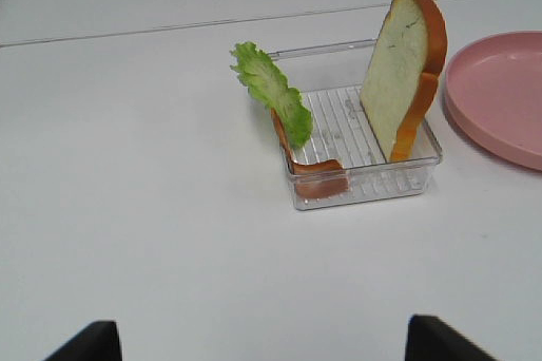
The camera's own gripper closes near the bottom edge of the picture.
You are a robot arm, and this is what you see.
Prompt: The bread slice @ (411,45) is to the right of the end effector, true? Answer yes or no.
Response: yes

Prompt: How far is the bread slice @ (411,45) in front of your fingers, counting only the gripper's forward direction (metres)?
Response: 0.359

